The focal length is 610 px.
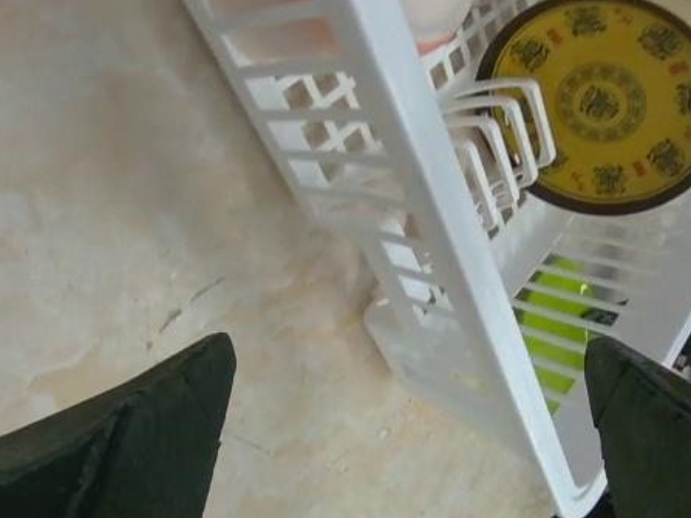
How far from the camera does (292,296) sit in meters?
0.34

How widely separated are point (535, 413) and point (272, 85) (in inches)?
7.32

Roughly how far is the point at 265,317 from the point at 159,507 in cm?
22.0

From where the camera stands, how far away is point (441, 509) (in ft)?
1.51

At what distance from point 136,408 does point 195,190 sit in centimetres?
20.3

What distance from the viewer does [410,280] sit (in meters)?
0.29

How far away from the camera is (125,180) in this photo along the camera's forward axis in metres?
0.27

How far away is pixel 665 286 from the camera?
0.38 meters

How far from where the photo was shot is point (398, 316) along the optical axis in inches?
12.35

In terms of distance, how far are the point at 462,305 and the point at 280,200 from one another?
0.461ft

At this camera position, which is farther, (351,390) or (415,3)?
(351,390)

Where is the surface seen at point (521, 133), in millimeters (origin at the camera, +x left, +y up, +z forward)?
(-108, 76, 361)

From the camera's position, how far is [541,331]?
0.38 metres

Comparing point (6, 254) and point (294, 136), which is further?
point (294, 136)

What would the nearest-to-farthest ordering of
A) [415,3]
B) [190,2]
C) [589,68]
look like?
[415,3] < [190,2] < [589,68]

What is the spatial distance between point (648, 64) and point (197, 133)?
0.25 meters

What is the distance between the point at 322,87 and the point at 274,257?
0.09m

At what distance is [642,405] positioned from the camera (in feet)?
0.35

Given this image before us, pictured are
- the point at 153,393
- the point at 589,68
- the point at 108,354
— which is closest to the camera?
the point at 153,393

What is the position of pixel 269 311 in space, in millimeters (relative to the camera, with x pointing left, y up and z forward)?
(40, -29, 331)

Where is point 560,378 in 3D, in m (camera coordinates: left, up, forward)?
(-0.133, -0.074, 0.360)

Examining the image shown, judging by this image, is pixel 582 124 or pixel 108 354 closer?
pixel 108 354

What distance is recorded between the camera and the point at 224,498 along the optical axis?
0.33 m
